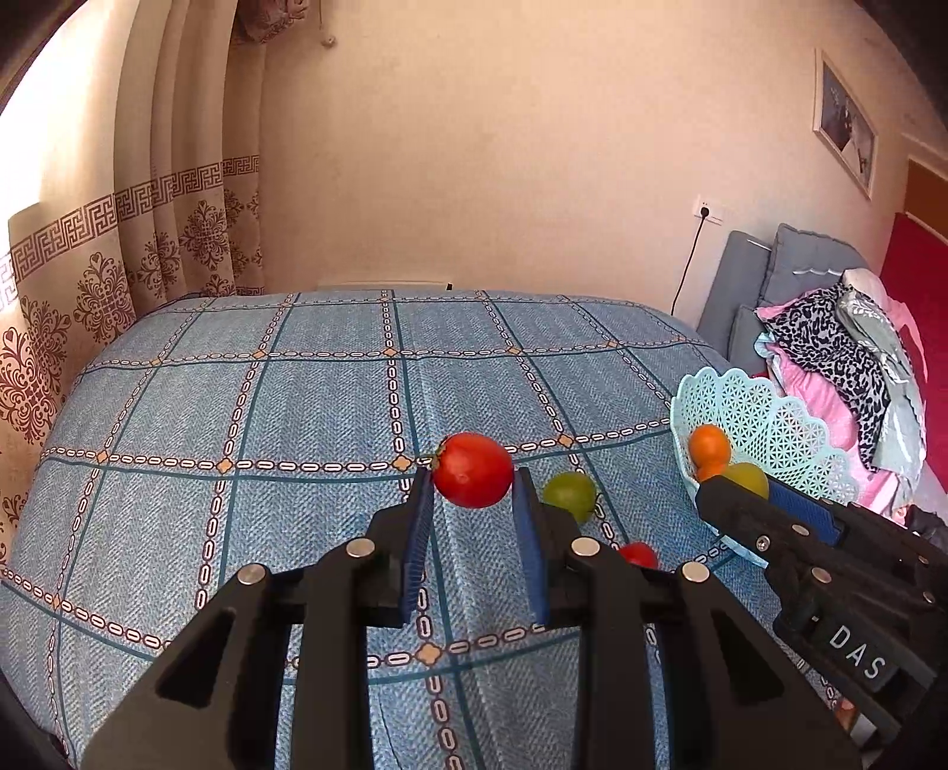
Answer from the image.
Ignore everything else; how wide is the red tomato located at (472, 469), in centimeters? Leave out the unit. 2.7
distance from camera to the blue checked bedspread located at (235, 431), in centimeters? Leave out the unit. 23.0
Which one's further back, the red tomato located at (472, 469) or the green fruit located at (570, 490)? green fruit
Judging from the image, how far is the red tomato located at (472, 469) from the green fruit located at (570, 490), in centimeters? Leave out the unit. 12.1
